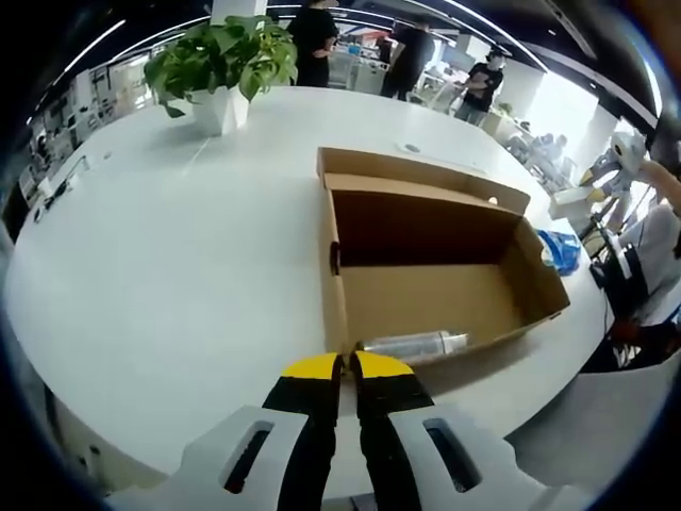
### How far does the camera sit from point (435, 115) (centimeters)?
Estimated at 83.9 centimeters.

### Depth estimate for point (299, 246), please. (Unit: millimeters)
I'd estimate 264 millimeters.

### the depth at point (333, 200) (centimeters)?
20.7 centimeters, roughly.

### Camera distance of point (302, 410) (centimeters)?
6.2 centimeters or so.

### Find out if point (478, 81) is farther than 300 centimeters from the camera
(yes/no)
No

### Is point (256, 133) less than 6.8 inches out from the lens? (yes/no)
No

